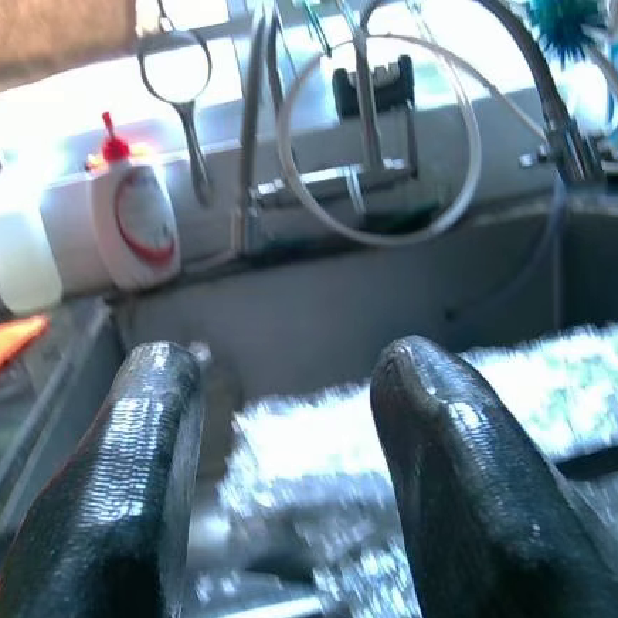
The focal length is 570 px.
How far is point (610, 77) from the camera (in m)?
0.50
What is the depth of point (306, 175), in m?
0.62
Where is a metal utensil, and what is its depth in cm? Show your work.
Location: (175, 57)
Edges: (167, 31), (210, 203)
Span in the image = sqrt((210 - 167)**2 + (203 - 31)**2) = 177 px
Real span ~ 18.4 cm
Distance = focal length * real span / span in the image = 570 * 18.4 / 177 = 59.3 cm
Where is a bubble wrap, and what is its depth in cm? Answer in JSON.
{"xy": [306, 481], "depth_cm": 18.1}
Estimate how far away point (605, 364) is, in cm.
20.7
